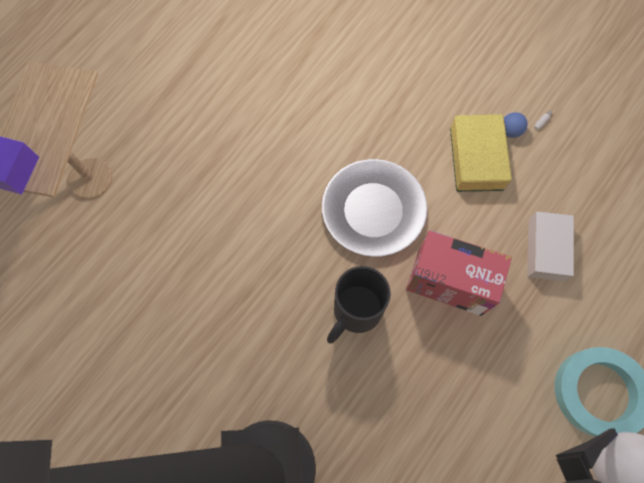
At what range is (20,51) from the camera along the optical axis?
97.0 cm

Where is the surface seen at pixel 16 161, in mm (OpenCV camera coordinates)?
(-375, -98, 668)

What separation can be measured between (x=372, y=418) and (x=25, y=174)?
559mm

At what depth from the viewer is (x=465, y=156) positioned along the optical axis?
85.4 centimetres

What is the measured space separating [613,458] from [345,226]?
0.456 m

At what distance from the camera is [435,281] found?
29.28 inches

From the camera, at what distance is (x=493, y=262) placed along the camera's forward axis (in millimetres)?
751

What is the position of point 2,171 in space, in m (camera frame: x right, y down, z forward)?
(-0.388, -0.085, 0.660)

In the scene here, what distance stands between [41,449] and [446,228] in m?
0.721

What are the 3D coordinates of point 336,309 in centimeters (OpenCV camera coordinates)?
(1.9, 9.1, 75.8)

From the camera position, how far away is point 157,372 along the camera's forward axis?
31.33 inches

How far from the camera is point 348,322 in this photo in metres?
0.753

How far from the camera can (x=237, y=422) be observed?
30.51 inches

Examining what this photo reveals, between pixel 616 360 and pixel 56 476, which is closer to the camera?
pixel 56 476

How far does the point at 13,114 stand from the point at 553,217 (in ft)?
2.507

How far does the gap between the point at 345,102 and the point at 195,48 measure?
11.07 inches

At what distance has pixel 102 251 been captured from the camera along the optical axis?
0.853 m

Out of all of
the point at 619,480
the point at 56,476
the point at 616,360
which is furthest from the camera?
the point at 616,360

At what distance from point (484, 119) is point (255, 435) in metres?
0.573

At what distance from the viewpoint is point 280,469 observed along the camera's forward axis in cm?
59.2

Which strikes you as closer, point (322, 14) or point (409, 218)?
point (409, 218)

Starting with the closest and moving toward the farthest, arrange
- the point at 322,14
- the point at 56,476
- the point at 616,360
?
the point at 56,476, the point at 616,360, the point at 322,14
